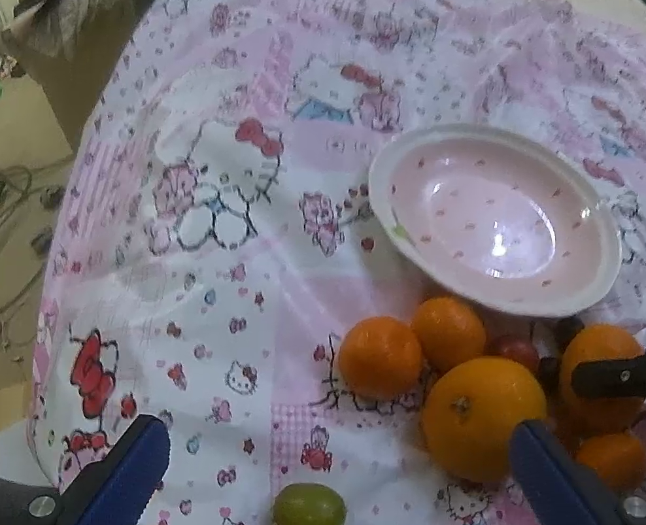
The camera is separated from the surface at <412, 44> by 45.9 centimeters.
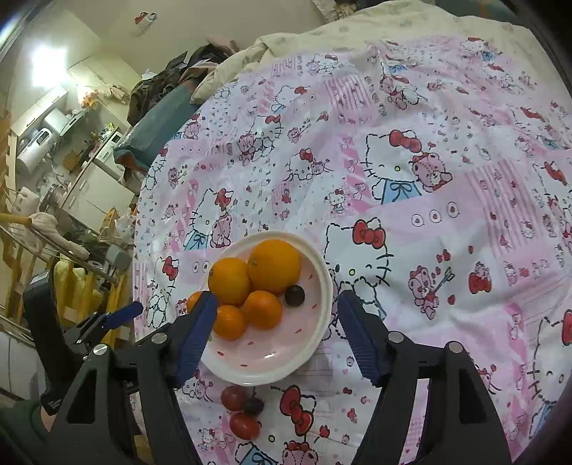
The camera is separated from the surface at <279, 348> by 22.6 centimeters.
